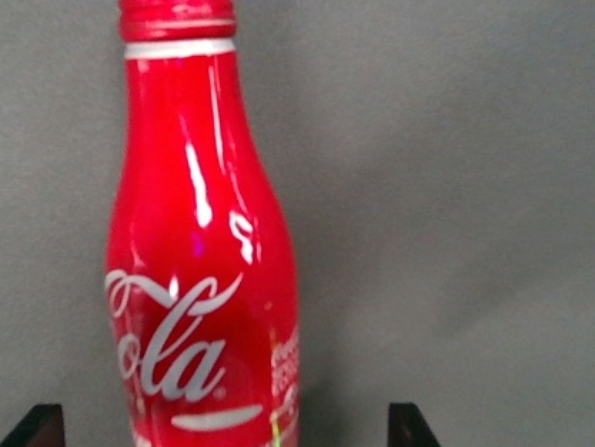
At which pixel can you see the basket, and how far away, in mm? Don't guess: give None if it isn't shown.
None

